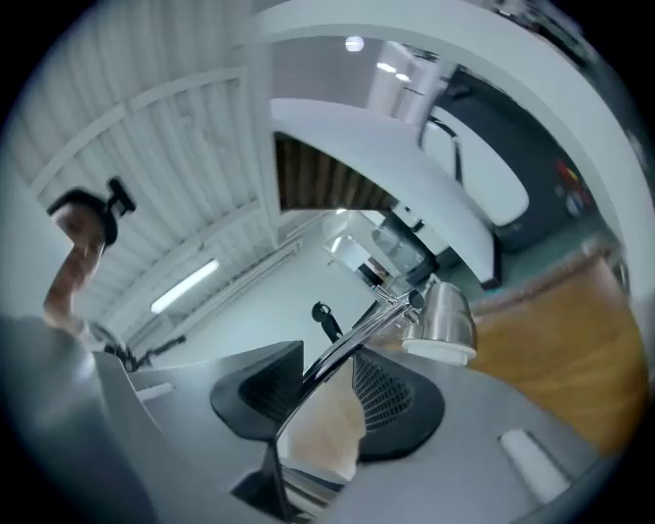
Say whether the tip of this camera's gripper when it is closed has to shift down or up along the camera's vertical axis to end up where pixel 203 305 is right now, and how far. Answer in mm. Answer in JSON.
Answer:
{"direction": "down", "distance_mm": 659}

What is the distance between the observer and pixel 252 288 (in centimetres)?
277.4

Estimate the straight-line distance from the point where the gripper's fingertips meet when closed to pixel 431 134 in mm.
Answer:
1143

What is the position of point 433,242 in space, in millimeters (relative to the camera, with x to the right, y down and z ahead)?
(1055, -229, 1381)

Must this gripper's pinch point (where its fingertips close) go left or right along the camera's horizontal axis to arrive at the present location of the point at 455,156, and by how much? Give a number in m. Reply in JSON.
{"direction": "right", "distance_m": 0.731}

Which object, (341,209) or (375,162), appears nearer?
(375,162)

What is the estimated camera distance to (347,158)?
0.914 meters

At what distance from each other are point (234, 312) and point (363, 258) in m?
3.189

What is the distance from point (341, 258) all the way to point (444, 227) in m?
2.784

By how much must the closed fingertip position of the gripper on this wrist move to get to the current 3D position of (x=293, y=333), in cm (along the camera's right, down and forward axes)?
(-62.6, 116.3, 246.7)

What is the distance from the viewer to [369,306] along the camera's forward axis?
2.998 metres

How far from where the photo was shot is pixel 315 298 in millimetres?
2923

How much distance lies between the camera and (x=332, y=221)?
3635mm

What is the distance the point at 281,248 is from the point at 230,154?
1.845m

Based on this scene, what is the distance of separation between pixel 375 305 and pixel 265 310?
6.900ft

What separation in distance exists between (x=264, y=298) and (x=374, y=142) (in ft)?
9.288

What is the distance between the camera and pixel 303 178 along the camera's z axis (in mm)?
1883

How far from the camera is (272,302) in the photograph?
8.982 feet

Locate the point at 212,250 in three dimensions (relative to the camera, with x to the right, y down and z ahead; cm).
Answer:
(-162.4, -20.2, 185.3)

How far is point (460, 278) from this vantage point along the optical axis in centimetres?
109.8

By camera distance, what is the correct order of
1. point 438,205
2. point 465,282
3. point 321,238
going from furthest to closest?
point 321,238 > point 465,282 > point 438,205

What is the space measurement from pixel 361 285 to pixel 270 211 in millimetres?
2233

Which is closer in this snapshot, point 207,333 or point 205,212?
point 205,212

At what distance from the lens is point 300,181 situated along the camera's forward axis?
1917 mm

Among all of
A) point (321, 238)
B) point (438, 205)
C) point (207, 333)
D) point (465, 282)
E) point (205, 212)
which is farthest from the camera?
point (321, 238)

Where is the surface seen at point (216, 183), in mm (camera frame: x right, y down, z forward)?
(-1172, -845, 1293)

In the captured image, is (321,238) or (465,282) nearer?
(465,282)
